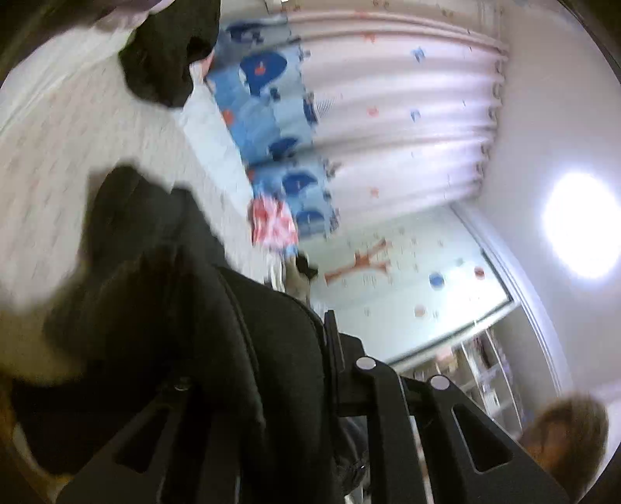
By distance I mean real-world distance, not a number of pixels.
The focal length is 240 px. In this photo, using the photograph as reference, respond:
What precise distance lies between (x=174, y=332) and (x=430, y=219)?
8.402 ft

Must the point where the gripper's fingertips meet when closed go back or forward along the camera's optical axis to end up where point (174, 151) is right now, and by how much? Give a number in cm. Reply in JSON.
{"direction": "forward", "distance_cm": 43.5}

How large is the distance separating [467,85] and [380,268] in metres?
1.73

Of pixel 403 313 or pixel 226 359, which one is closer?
pixel 226 359

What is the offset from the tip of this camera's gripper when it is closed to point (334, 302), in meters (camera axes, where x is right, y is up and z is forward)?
(0.194, -0.336, 1.856)

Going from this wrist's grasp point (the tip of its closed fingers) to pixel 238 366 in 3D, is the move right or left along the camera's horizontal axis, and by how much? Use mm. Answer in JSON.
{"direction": "left", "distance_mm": 23}

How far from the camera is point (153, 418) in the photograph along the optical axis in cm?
4.3

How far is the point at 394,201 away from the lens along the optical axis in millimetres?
1969

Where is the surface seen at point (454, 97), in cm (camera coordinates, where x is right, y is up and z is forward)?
(102.2, 115.2, 118.5)

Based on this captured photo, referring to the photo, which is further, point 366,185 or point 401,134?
point 366,185

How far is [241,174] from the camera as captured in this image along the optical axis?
3.617 ft

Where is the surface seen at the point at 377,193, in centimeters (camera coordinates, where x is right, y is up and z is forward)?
(53.0, 52.3, 181.7)

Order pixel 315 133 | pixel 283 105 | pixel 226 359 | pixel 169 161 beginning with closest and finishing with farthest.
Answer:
pixel 226 359, pixel 169 161, pixel 283 105, pixel 315 133

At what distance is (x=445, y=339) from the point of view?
5.540ft

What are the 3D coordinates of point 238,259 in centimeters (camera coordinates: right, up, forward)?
(-27.7, -0.3, 88.0)

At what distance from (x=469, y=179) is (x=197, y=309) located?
2636 mm

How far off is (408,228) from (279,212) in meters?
1.40

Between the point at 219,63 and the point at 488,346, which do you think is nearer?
the point at 219,63

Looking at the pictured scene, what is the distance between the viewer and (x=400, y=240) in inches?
85.66

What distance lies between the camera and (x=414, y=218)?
2.28m

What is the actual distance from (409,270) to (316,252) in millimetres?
878

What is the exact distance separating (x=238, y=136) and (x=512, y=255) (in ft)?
8.63

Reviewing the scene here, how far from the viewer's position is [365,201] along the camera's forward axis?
1.86 meters

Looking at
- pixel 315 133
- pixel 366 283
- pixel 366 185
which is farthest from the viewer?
pixel 366 283

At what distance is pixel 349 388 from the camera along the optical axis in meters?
0.07

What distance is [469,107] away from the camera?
126.0 cm

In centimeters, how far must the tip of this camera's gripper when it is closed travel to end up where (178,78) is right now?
64.5
